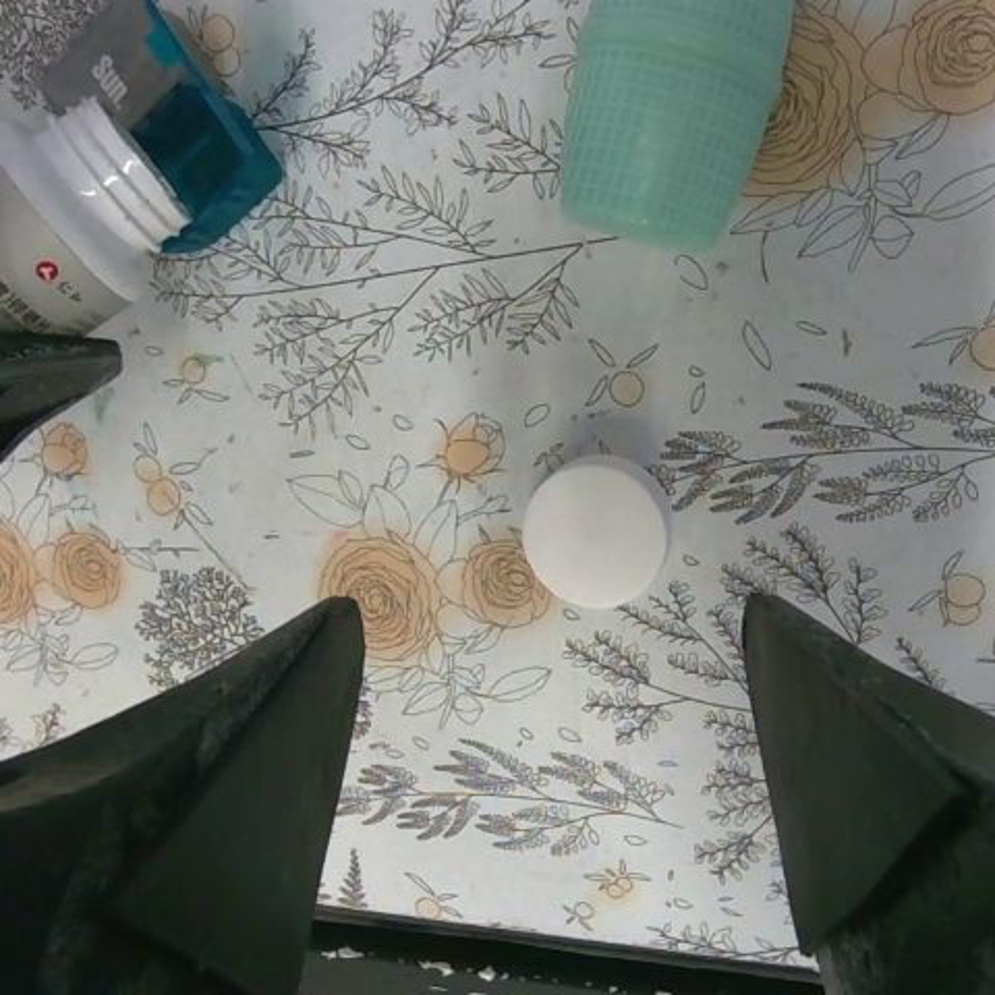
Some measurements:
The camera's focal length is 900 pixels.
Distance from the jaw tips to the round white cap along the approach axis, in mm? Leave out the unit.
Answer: 67
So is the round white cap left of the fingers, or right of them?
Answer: right
